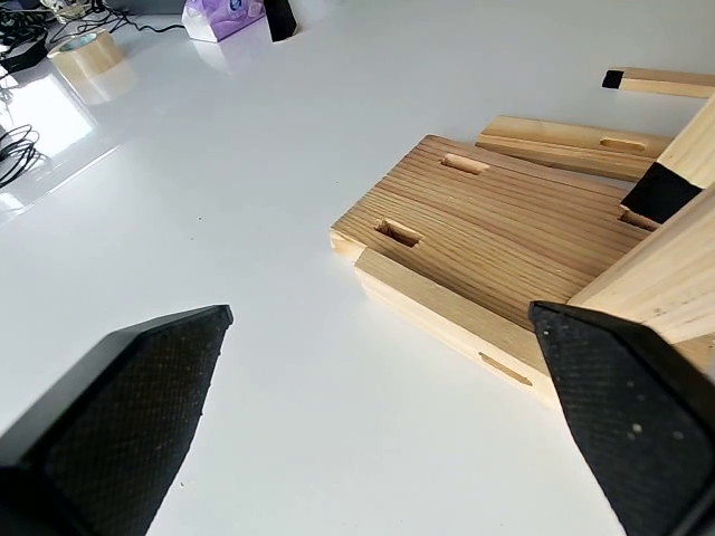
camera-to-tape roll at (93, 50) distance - 0.601 metres
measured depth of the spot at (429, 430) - 0.192 metres
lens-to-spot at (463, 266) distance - 0.221 metres
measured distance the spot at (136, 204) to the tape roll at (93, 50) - 0.464 metres
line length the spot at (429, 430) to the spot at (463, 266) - 0.103 metres
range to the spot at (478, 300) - 0.203 metres
